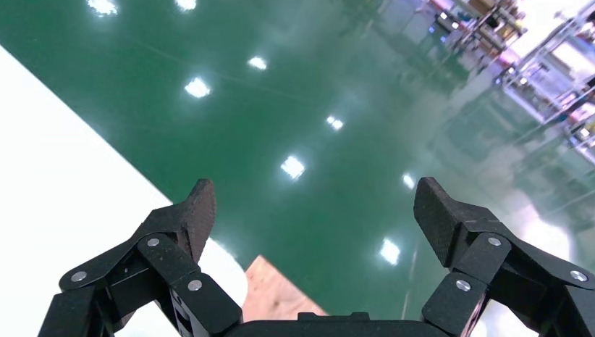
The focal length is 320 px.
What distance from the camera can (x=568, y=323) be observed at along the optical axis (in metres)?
0.079

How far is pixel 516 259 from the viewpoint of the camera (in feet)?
0.327

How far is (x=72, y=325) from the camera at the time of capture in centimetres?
7.1

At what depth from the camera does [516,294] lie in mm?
97

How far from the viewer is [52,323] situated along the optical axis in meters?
0.071

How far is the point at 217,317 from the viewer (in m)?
0.073

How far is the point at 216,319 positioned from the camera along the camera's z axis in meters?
0.072

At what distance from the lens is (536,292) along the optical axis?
3.62 inches
